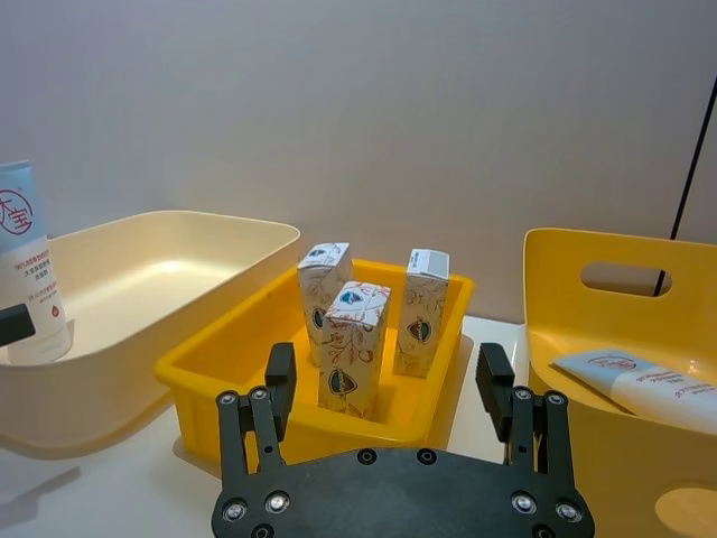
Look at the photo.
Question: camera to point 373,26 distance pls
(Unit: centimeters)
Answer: approx. 44.8 centimeters

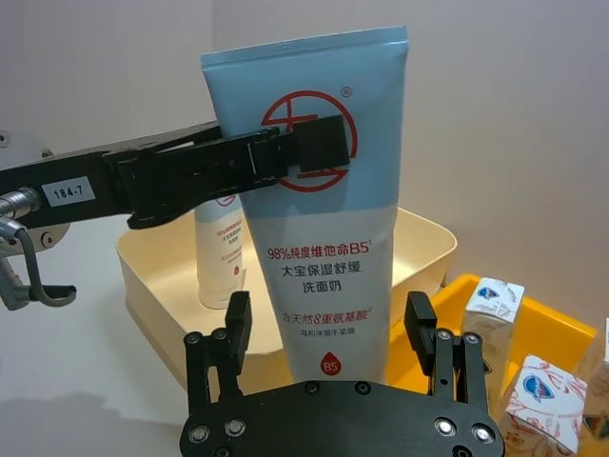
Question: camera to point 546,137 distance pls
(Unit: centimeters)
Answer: approx. 37.2 centimeters

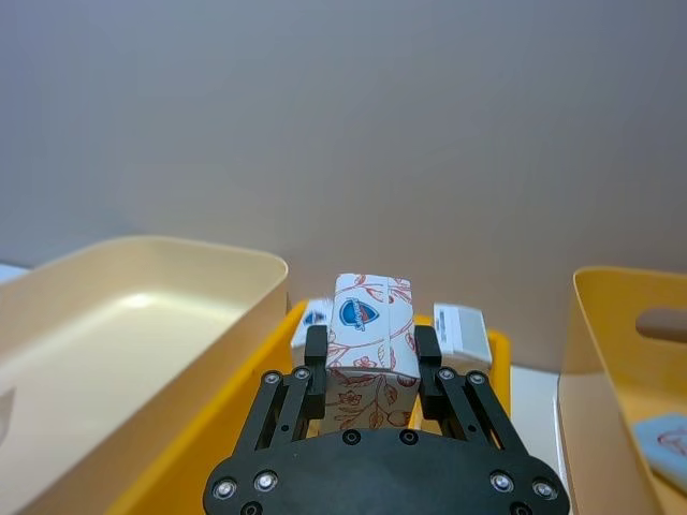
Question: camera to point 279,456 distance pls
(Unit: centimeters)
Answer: approx. 11.1 centimeters

